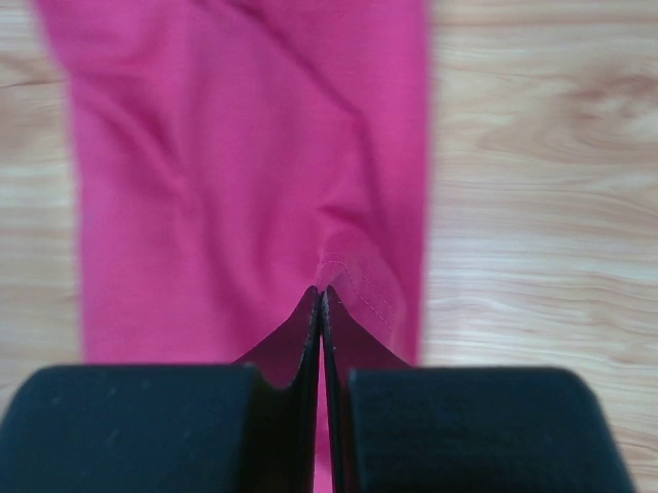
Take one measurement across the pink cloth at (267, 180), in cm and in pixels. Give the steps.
Real size ≈ 17.3 cm
Endpoints: (81, 180), (425, 180)
Size in the image = 425 - 81 = 344 px
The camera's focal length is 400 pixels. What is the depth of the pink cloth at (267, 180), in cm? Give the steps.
Depth = focal length × real size / size in the image = 400 × 17.3 / 344 = 20.1 cm
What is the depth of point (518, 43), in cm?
17.3
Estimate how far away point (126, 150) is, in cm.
19.6
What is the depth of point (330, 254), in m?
0.197
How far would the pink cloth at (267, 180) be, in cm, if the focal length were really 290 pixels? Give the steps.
Depth = focal length × real size / size in the image = 290 × 17.3 / 344 = 14.6 cm
